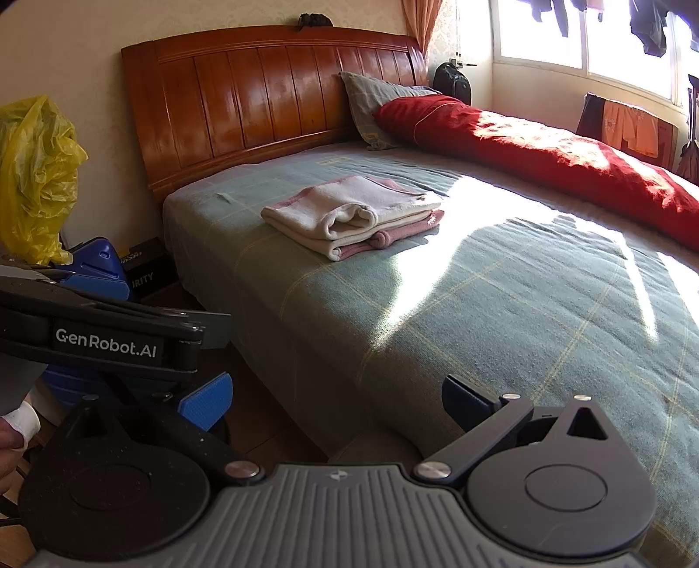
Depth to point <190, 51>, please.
About 77.6 cm from the camera.
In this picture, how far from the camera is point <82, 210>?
It's about 84.3 cm away.
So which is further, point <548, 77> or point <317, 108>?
Point <548, 77> is farther.
